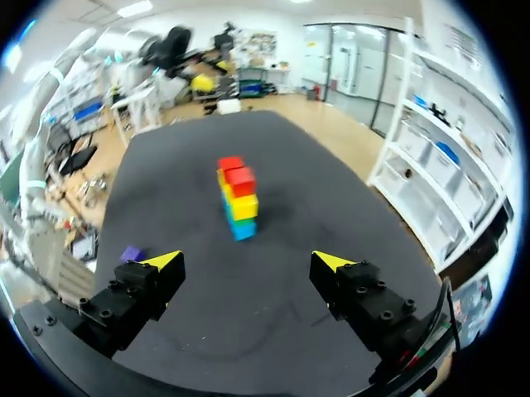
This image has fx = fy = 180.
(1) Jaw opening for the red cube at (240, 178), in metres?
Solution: 0.033 m.
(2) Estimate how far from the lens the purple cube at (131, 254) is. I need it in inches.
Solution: 8.9 in.
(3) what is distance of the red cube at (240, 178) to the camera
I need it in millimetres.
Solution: 233 mm.
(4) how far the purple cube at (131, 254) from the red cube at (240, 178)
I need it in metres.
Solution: 0.222 m.
